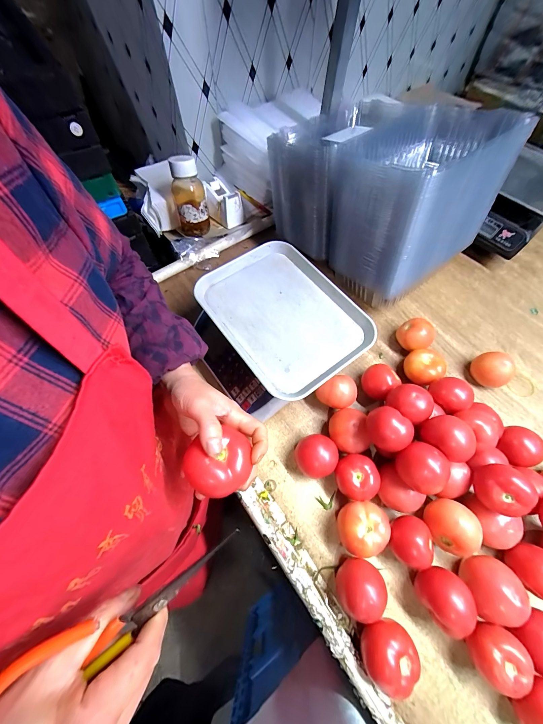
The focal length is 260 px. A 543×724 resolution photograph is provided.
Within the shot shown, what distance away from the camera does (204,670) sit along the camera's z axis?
2.883 ft

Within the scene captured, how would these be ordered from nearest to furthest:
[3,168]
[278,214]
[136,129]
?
1. [3,168]
2. [278,214]
3. [136,129]

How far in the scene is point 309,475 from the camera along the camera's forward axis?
1.350 ft

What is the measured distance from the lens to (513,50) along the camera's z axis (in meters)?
0.877

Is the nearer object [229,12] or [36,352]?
[36,352]

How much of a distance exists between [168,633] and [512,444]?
1252 mm

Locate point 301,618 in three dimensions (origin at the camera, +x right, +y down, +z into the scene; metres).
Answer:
(0.087, 0.736, 0.744)

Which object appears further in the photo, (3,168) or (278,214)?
(278,214)

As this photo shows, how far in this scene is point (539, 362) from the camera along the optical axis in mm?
535

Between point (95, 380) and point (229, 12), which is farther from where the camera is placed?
point (229, 12)

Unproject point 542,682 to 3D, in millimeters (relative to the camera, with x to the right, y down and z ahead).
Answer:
(331, 392, 317)

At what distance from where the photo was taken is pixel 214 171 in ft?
2.487

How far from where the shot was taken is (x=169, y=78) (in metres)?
0.593

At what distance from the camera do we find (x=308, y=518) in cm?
41.3

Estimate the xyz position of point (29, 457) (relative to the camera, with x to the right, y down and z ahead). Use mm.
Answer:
(-146, 57, 157)

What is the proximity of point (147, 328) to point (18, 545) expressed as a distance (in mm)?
217

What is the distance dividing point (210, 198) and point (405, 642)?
896 millimetres

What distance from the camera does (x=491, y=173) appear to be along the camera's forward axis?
1.310ft

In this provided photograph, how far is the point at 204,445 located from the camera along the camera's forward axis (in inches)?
9.54

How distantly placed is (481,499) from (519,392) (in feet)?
0.875

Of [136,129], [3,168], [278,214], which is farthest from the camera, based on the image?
[136,129]

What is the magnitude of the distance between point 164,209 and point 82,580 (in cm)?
69.6

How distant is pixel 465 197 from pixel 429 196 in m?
0.106
